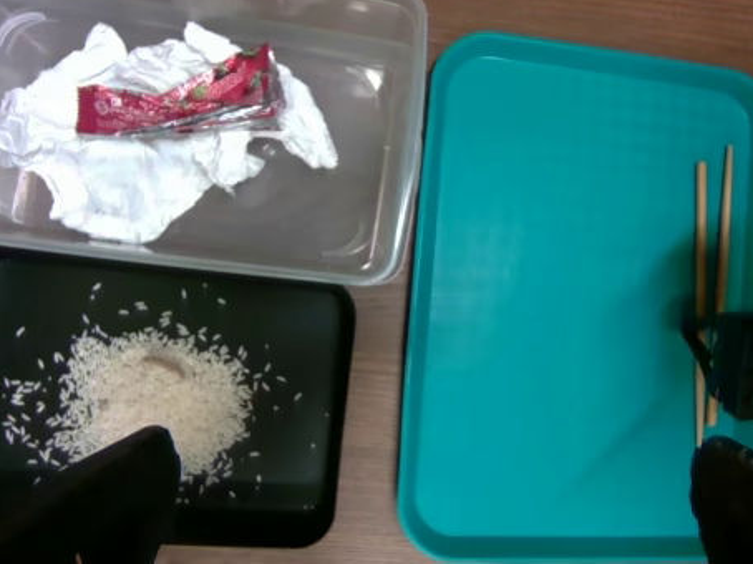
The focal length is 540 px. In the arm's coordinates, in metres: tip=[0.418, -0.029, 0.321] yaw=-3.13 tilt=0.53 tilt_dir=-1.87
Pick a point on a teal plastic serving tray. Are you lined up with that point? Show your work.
Teal plastic serving tray: pixel (548, 448)
Spot straight below the gripper: (362, 330)
Gap right in the image ≈ 0.151 m
Gap up in the image ≈ -0.096 m
Image right, in the arm's axes = (cos(yaw), sin(yaw)) = (cos(-3.13), sin(-3.13)) = (-1.000, -0.012)
Image up, in the arm's axes = (-sin(yaw), cos(yaw)) = (0.012, -1.000)
Move = gap right × image right + gap up × image up = 0.151 × (-1.000, -0.012) + (-0.096) × (0.012, -1.000) = (-0.152, 0.094) m
Target = tip + move = (0.418, -0.029) + (-0.152, 0.094) = (0.266, 0.065) m
Distance to move = √((-0.152)² + 0.094²) = 0.179 m
Lined up (within 0.02 m)? 0.179 ≥ 0.02, so no
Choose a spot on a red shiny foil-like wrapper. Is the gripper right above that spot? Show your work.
Red shiny foil-like wrapper: pixel (231, 97)
Spot straight below the gripper: (362, 330)
Gap right in the image ≈ -0.092 m
Gap up in the image ≈ 0.160 m
Image right, in the arm's axes = (cos(yaw), sin(yaw)) = (cos(-3.13), sin(-3.13)) = (-1.000, -0.012)
Image up, in the arm's axes = (-sin(yaw), cos(yaw)) = (0.012, -1.000)
Move = gap right × image right + gap up × image up = -0.092 × (-1.000, -0.012) + 0.160 × (0.012, -1.000) = (0.094, -0.159) m
Target = tip + move = (0.418, -0.029) + (0.094, -0.159) = (0.512, -0.188) m
Distance to move = √(0.094² + (-0.159)²) = 0.185 m
Lined up (within 0.02 m)? 0.185 ≥ 0.02, so no
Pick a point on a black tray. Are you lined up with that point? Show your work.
Black tray: pixel (2, 291)
Spot straight below the gripper: (362, 330)
Gap right in the image ≈ -0.253 m
Gap up in the image ≈ 0.028 m
Image right, in the arm's axes = (cos(yaw), sin(yaw)) = (cos(-3.13), sin(-3.13)) = (-1.000, -0.012)
Image up, in the arm's axes = (-sin(yaw), cos(yaw)) = (0.012, -1.000)
Move = gap right × image right + gap up × image up = -0.253 × (-1.000, -0.012) + 0.028 × (0.012, -1.000) = (0.253, -0.025) m
Target = tip + move = (0.418, -0.029) + (0.253, -0.025) = (0.671, -0.054) m
Distance to move = √(0.253² + (-0.025)²) = 0.254 m
Lined up (within 0.02 m)? 0.254 ≥ 0.02, so no
